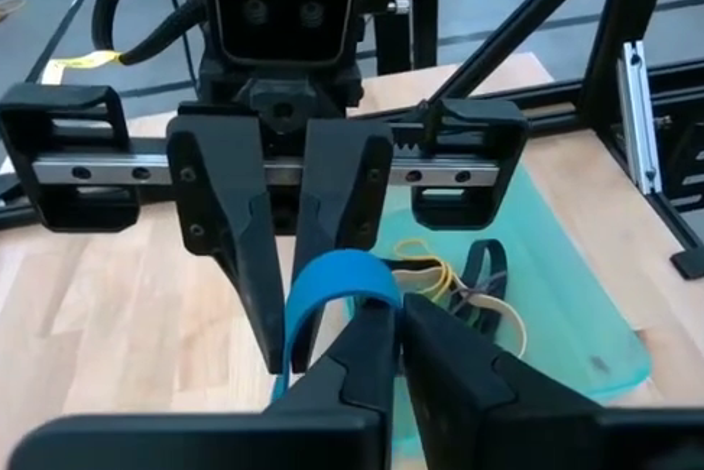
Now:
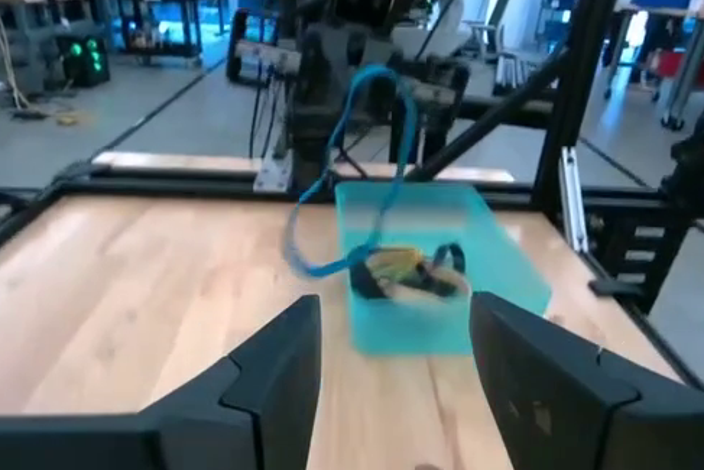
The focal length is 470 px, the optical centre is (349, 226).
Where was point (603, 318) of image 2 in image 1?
[699, 321]
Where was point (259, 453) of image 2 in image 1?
on the gripper
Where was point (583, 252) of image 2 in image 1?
[655, 193]
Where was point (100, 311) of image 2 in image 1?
hidden
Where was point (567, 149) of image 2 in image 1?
[631, 45]
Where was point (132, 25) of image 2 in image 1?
out of view
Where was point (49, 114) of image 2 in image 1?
out of view
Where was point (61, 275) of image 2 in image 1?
[5, 387]
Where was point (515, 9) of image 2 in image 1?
out of view
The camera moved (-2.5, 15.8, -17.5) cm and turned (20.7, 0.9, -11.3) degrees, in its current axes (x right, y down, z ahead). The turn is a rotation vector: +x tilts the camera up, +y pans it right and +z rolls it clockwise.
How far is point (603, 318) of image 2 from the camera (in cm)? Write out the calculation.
Match in image 1: (699, 321)
Lens distortion: small
Without the rotation = (699, 321) rotated by (-20.7, -0.9, 11.3) degrees = (704, 602)
Parallax in y = 602 - 318 = 284 px
Pixels from centre = 602 - 226 = 376 px
Depth = (focal length * move down - pixels from centre * move ahead) / parallax = (470 * 15.8 - 376 * (-17.5)) / 284 = (7426 - (-6580)) / 284 = 14006 / 284 = 49.3 cm
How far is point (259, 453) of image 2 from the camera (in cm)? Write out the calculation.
Match in image 1: it moves with the camera, so can't triangulate
Estimated depth ~ 6.0 cm
